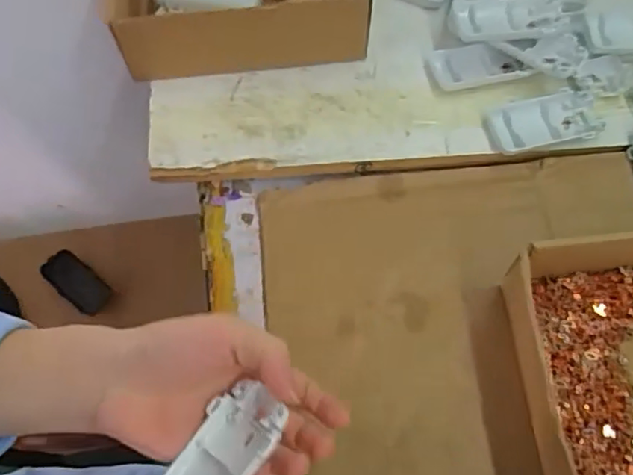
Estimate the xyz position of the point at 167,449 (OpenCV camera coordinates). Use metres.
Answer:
(-0.080, 0.113, 0.314)

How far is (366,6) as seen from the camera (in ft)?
1.517

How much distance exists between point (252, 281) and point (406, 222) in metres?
0.130

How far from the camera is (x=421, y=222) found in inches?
18.08

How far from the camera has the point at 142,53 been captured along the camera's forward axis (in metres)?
0.474

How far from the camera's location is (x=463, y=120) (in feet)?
1.603

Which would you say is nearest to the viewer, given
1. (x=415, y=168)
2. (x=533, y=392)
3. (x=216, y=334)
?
(x=216, y=334)

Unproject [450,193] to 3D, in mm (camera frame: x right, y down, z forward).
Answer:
(110, -36, 471)

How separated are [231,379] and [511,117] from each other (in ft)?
1.047

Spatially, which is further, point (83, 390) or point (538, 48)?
point (538, 48)

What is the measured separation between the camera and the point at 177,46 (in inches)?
18.59

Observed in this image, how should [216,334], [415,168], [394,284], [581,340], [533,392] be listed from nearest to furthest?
1. [216,334]
2. [533,392]
3. [581,340]
4. [394,284]
5. [415,168]

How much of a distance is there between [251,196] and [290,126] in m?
0.066

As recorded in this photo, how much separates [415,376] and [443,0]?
1.157 feet

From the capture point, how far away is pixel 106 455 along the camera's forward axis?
0.527 meters

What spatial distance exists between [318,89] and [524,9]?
0.192 metres

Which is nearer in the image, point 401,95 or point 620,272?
point 620,272

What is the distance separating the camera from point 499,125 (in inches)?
19.08

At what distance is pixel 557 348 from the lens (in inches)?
15.37

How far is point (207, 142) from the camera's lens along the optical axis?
47.7 centimetres

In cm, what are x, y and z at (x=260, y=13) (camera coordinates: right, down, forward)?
(-4.3, -17.4, 45.3)

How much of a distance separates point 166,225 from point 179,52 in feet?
1.538
